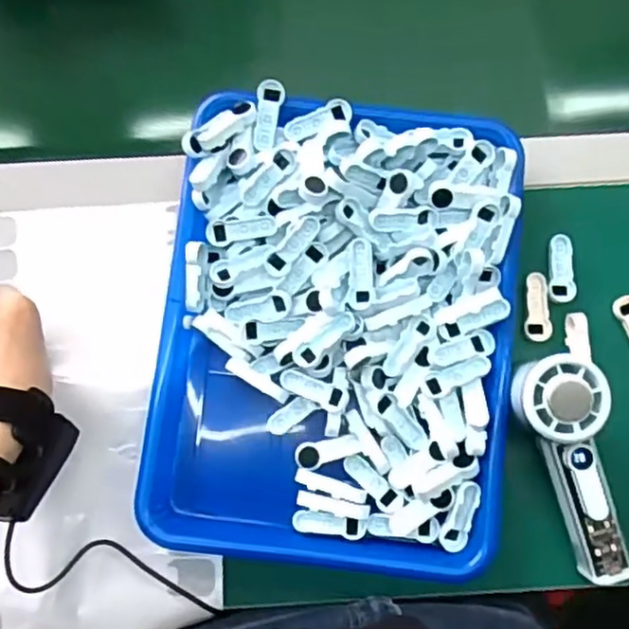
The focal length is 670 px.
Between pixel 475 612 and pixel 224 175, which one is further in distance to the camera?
pixel 224 175

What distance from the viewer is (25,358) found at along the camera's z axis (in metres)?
0.412

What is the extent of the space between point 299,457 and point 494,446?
0.136m

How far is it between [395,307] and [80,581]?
11.62 inches

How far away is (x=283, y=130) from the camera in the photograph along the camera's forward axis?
19.70 inches

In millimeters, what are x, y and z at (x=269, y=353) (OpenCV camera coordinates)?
(-33, 29, 490)

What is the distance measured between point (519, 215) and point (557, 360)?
10.6cm

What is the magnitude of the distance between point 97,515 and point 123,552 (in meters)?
0.036

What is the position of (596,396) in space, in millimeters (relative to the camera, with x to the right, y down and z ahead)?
(186, 54, 443)

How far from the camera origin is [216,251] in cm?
49.5

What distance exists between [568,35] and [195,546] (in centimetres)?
121.7

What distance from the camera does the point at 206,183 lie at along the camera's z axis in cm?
48.5

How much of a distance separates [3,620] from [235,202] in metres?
0.333

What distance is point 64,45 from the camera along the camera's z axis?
660 mm

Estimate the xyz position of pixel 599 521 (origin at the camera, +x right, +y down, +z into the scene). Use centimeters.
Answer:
(19.1, 13.9, 45.0)

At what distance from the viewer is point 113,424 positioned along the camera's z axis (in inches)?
19.96

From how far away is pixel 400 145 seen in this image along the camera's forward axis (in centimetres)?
48.7

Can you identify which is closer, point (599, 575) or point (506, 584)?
point (599, 575)

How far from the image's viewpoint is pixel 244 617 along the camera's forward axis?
463 mm

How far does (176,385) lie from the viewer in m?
0.483
